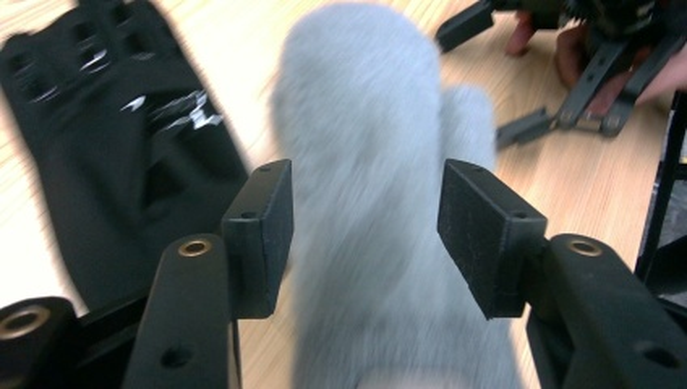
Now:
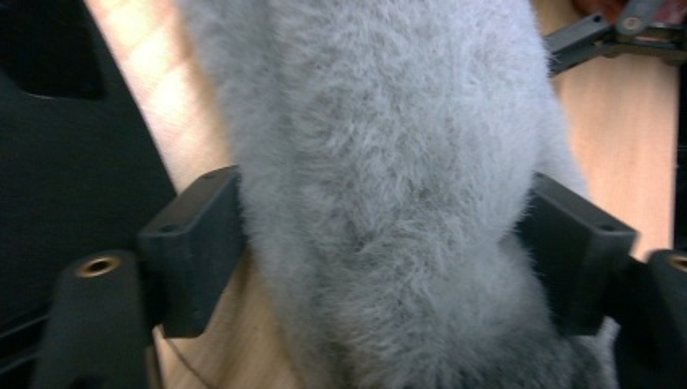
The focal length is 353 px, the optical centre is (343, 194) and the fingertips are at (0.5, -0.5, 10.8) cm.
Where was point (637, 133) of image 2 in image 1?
[612, 183]
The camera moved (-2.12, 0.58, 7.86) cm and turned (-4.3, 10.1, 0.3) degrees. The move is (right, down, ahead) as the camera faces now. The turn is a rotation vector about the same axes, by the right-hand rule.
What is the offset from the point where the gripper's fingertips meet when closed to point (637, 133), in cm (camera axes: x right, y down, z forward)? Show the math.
Same point in image 1: (612, 183)
Lens distortion: small
With the camera's turn undone = (612, 183) rotated by (4.3, -10.1, -0.3) degrees = (525, 158)
Parallax in x = 525 − 637 = -112 px
Pixels from centre = 525 − 343 = 182 px
Depth = (focal length × move right − pixels from centre × move ahead) ÷ parallax = (353 × (-2.12) − 182 × 7.86) ÷ (-112) = (-748.36 − 1430.52) ÷ (-112) = -2178.88 ÷ (-112) = 19.5 cm
Right of the camera ≈ 16.4 cm
Down from the camera ≈ -3.4 cm
From the fingertips = (right, down, depth) − fingertips = (16.4, -3.4, 19.5) − (0.5, -0.5, 10.8) = (15.9, -2.9, 8.7) cm
If I closed now, would that point be between the fingertips? no
